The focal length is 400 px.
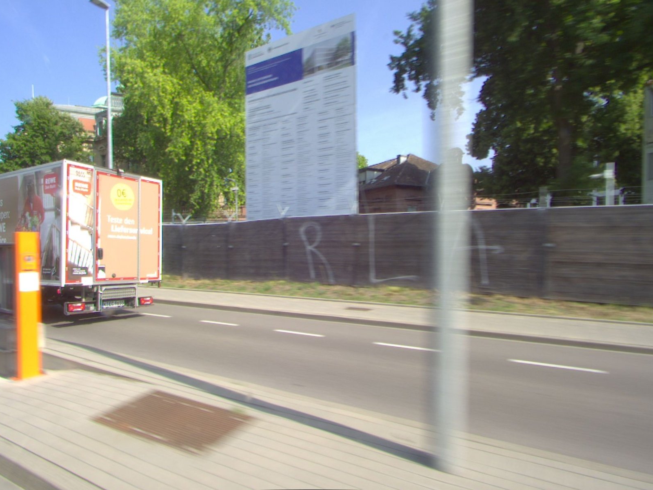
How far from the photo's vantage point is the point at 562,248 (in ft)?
30.9

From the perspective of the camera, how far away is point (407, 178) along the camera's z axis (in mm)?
38237

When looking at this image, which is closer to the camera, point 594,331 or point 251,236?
point 594,331

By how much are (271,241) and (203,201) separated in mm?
19761

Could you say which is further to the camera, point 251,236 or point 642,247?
point 251,236

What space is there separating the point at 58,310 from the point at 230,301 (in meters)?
4.07

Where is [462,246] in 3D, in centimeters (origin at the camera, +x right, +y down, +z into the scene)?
(82, 1, 246)

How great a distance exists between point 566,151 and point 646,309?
28.8 ft

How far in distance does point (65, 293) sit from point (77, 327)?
1.29 m

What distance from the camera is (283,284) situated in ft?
42.4

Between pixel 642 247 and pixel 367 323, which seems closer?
pixel 367 323

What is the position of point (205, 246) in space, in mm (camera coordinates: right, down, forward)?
(-4580, 52, 14957)

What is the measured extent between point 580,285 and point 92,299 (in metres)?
11.0

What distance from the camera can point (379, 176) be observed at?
4300cm

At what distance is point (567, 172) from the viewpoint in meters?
15.7

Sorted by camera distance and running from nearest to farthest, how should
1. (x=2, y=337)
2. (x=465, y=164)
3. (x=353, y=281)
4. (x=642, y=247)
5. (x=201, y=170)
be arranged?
1. (x=465, y=164)
2. (x=2, y=337)
3. (x=642, y=247)
4. (x=353, y=281)
5. (x=201, y=170)

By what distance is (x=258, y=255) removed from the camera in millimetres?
13706

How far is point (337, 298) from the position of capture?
35.2 ft

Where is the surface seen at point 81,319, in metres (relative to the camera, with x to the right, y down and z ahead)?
(-5.07, 1.48, 8.04)

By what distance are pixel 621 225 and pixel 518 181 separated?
23589mm

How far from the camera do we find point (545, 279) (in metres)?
9.60

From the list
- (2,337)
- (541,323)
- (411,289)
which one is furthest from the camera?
(411,289)

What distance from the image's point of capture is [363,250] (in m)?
11.8
